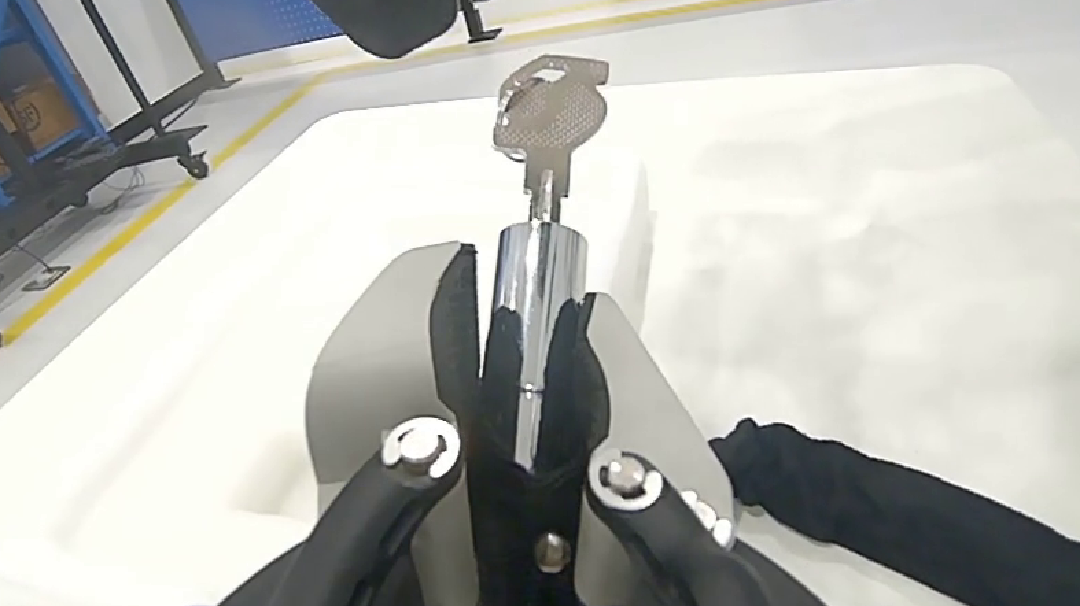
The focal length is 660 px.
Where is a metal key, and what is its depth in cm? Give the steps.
Position in the image: (550, 106)
Endpoints: (494, 130), (585, 142)
Span in pixels = √((585 - 494)² + (142 - 130)²) = 92 px
Physical span ≈ 1.7 cm
Distance = focal length · physical span / span in pixels = 660 · 1.7 / 92 = 12.2 cm
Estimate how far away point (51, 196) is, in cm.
220.5
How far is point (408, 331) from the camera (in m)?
0.102
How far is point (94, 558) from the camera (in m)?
0.223
